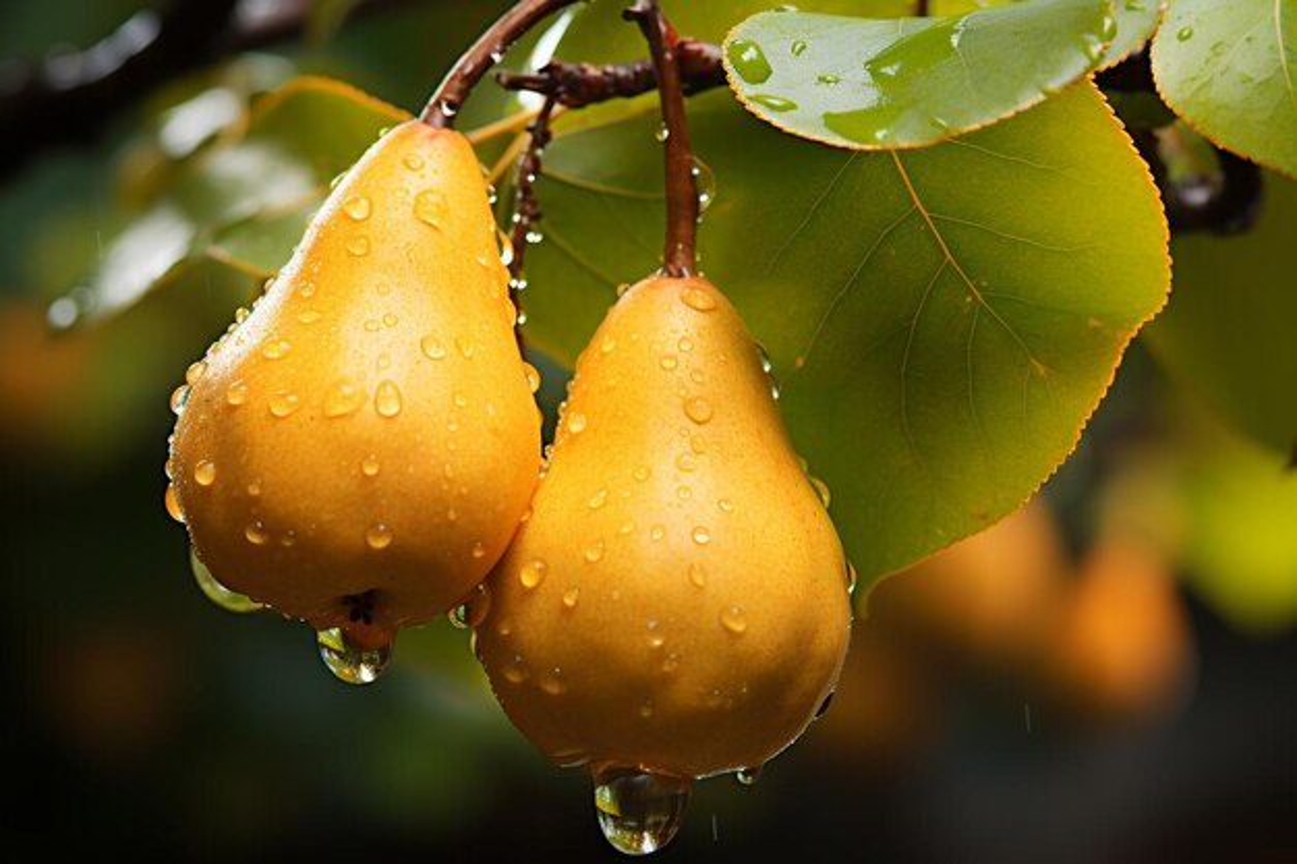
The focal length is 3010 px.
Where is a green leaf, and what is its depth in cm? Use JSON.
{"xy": [885, 291], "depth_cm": 56.4}
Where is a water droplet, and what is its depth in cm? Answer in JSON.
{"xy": [639, 809], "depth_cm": 52.0}
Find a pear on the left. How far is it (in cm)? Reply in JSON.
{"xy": [367, 407], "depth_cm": 49.7}
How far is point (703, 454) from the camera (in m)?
0.51
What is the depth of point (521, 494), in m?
0.51
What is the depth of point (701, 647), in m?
0.49
